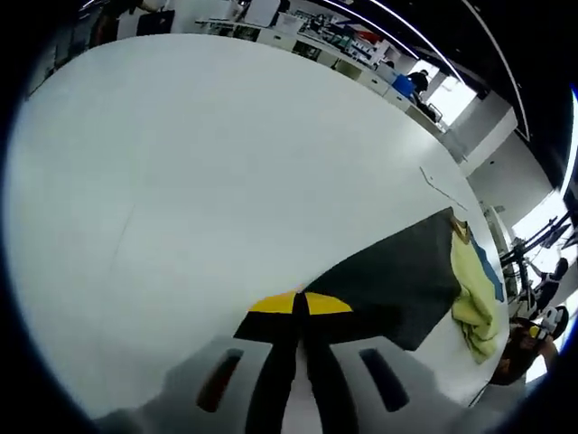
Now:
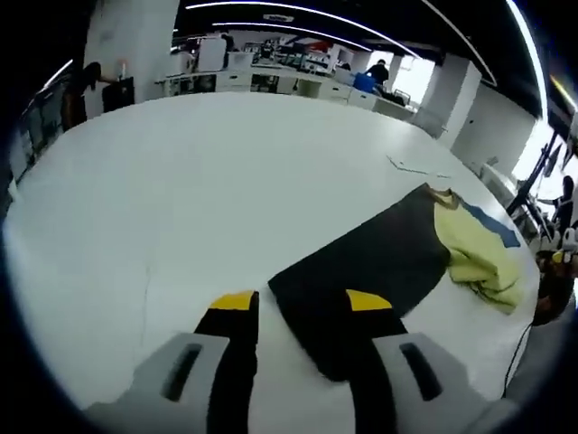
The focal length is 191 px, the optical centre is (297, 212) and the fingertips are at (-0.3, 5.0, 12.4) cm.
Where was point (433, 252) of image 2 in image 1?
[448, 284]
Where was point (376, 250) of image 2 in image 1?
[403, 266]
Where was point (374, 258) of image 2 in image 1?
[401, 275]
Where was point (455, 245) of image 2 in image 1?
[464, 281]
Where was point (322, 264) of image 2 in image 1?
[353, 272]
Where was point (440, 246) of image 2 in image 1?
[453, 278]
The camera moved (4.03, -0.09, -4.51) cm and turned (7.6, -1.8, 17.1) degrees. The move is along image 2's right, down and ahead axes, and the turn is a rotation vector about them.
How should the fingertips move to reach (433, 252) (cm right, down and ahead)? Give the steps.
In image 1: (448, 284)
Lens distortion: too large to triangulate
Depth by eye ≈ 21.8 cm
Right of the camera ≈ 19.3 cm
Down from the camera ≈ 5.8 cm
Offset = (right, down, depth) − fingertips = (19.3, 5.8, 21.8) − (-0.3, 5.0, 12.4) = (19.6, 0.8, 9.4) cm
Would closing now pinch that exact spot? no
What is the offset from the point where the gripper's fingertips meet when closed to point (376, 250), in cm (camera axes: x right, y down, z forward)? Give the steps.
In image 1: (403, 266)
Lens distortion: too large to triangulate
Depth by eye ≈ 21.1 cm
Right of the camera ≈ 9.3 cm
Down from the camera ≈ 4.5 cm
Offset = (right, down, depth) − fingertips = (9.3, 4.5, 21.1) − (-0.3, 5.0, 12.4) = (9.6, -0.5, 8.7) cm
Would closing now pinch that exact spot? no
